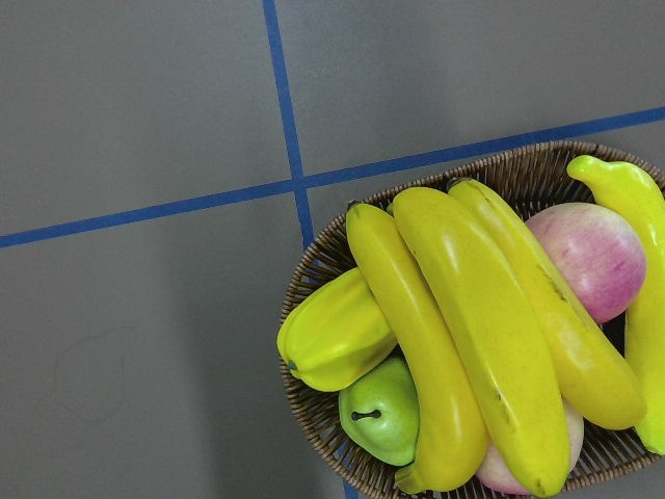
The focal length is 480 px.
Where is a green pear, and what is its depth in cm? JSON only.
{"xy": [383, 411], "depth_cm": 29.9}
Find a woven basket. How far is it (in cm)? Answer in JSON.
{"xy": [322, 260], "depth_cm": 35.4}
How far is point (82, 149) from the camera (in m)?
0.407
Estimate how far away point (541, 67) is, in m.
0.378
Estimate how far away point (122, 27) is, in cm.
41.0
